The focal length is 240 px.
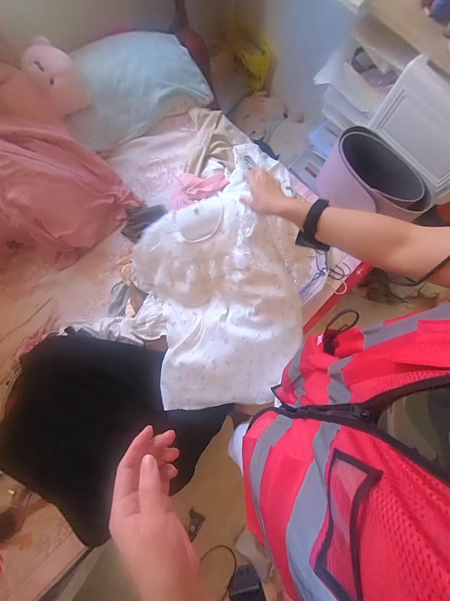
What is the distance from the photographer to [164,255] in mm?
773

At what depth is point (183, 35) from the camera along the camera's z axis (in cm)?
112.9

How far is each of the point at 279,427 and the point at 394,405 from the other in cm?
24.5

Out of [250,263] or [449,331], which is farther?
[250,263]

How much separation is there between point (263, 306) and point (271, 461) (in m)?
0.434

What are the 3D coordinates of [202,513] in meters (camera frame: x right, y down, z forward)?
(-0.112, 1.052, 1.194)

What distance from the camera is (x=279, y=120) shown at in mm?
1431

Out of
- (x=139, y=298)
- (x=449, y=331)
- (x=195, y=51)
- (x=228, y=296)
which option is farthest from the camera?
(x=195, y=51)

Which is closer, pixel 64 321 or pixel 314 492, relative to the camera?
pixel 314 492

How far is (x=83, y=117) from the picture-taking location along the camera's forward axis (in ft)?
3.036

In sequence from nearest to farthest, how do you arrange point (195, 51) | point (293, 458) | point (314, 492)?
point (314, 492)
point (293, 458)
point (195, 51)

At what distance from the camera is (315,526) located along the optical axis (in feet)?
0.802

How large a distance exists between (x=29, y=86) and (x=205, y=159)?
2.040 feet

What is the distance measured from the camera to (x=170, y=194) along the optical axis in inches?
38.88

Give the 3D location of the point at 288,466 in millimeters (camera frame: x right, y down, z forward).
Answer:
(88, 231, 336)

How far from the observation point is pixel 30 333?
2.922ft

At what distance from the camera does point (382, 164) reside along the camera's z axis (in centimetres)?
79.0

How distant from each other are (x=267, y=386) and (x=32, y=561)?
0.902 metres

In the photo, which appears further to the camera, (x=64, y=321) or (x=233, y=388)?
(x=64, y=321)

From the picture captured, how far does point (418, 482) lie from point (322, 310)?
31.00 inches

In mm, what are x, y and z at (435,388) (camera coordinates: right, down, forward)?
(167, 69, 191)

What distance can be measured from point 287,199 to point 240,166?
0.633 metres

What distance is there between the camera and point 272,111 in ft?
4.688
